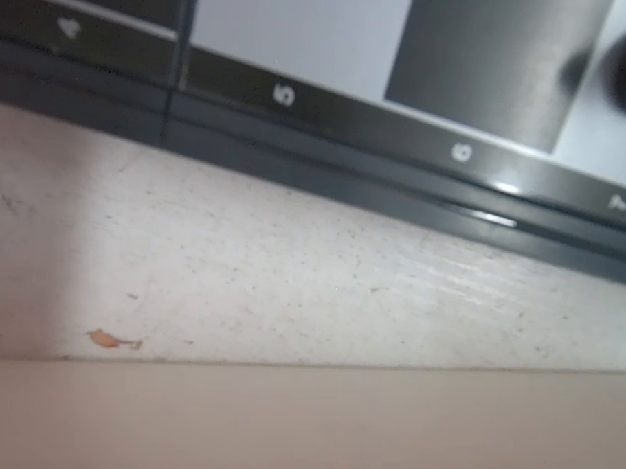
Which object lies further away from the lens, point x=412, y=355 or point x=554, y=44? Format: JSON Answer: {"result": "point x=412, y=355"}
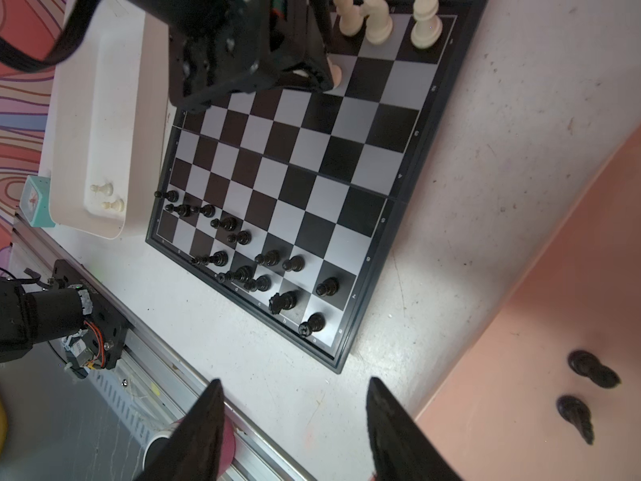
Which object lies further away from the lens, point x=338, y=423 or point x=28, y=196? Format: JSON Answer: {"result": "point x=28, y=196"}
